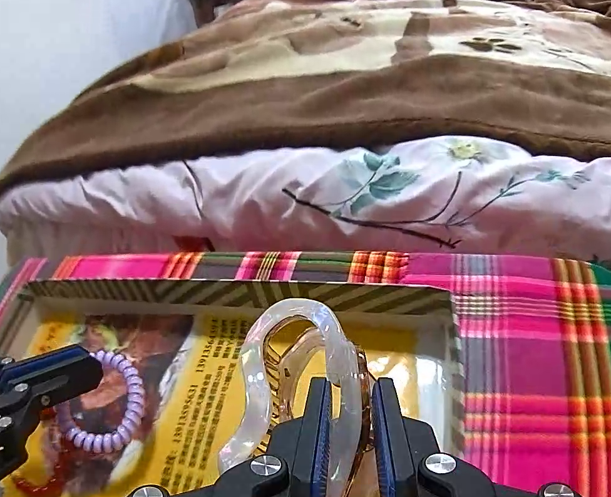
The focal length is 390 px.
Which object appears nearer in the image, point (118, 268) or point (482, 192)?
point (118, 268)

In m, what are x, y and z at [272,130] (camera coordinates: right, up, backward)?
(-0.046, 0.157, -0.496)

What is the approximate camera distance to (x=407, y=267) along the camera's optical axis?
0.759ft

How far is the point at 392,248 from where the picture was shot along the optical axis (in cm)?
39.6

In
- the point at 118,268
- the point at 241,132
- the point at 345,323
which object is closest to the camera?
the point at 345,323

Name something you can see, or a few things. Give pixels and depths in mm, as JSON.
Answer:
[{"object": "shallow box", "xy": [238, 291], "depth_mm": 211}, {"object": "bed", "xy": [413, 80], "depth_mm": 562}]

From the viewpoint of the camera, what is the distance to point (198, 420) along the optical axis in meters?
0.183

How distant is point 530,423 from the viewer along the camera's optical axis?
0.146 meters

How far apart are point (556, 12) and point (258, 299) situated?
157.3 cm

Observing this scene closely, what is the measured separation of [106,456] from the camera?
0.175m

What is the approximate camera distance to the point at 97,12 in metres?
1.381

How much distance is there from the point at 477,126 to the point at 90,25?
1781 millimetres

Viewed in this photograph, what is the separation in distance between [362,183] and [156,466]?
0.326 meters

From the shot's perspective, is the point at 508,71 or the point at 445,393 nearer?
the point at 445,393

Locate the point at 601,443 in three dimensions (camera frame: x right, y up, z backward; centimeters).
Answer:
(14.0, -9.0, -12.6)

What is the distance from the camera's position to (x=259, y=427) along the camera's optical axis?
11.0 centimetres

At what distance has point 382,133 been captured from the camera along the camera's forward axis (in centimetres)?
45.1

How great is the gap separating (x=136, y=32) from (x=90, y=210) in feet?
5.443
